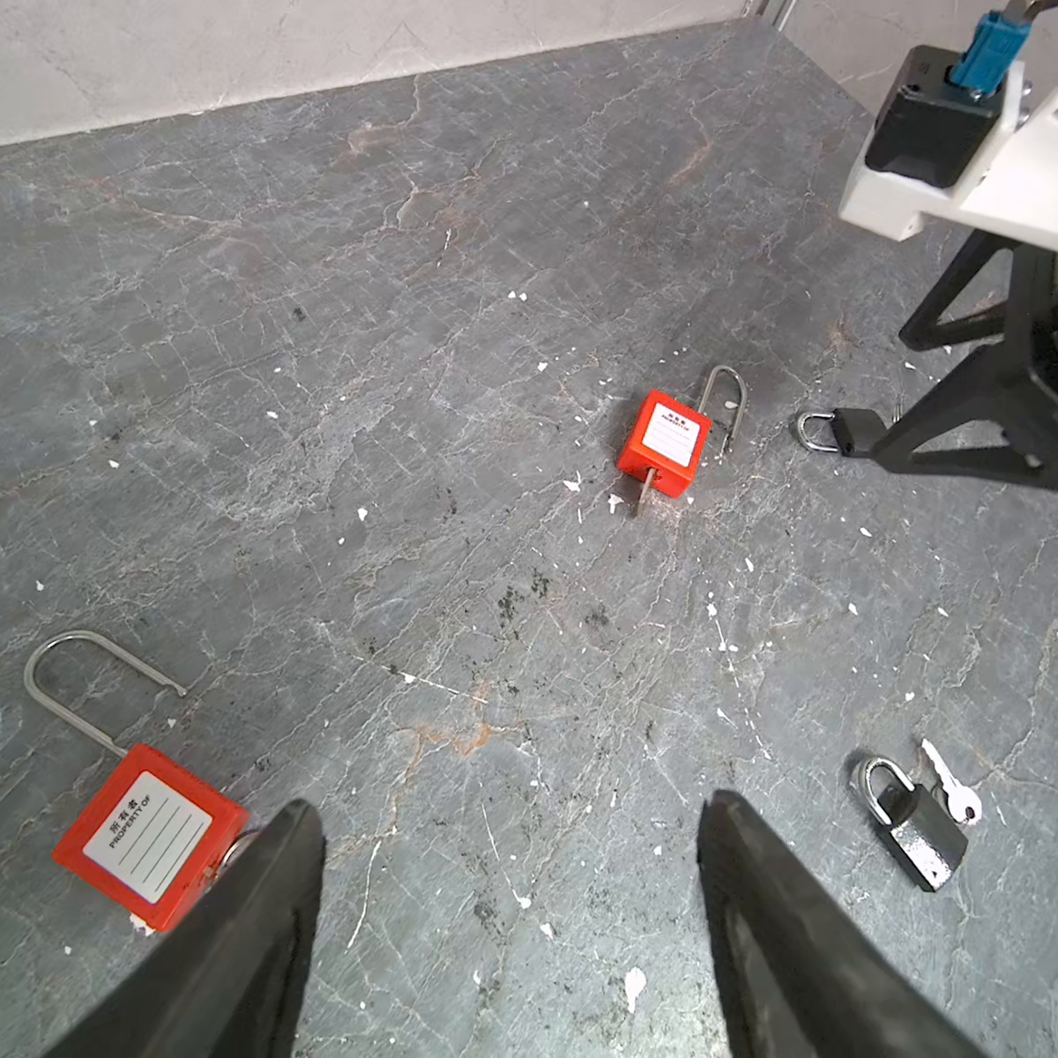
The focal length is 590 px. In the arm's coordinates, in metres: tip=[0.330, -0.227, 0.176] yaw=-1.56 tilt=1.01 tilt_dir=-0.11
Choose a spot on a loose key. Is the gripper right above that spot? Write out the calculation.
Loose key: pixel (953, 791)
Spot straight below the gripper: (432, 866)
Offset right in the picture ≈ 0.251 m
Offset up in the picture ≈ 0.026 m
Picture right, in the arm's axes = (cos(yaw), sin(yaw)) = (cos(-1.56), sin(-1.56)) = (0.011, -1.000)
Picture up, in the arm's axes = (-sin(yaw), cos(yaw)) = (1.000, 0.011)
Move = offset right × picture right + offset up × picture up = 0.251 × (0.011, -1.000) + 0.026 × (1.000, 0.011) = (0.029, -0.251) m
Goal = tip + move = (0.330, -0.227) + (0.029, -0.251) = (0.359, -0.478) m
Length of the move = √(0.029² + (-0.251)²) = 0.253 m
Lined up (within 0.02 m)? 0.253 ≥ 0.02, so no
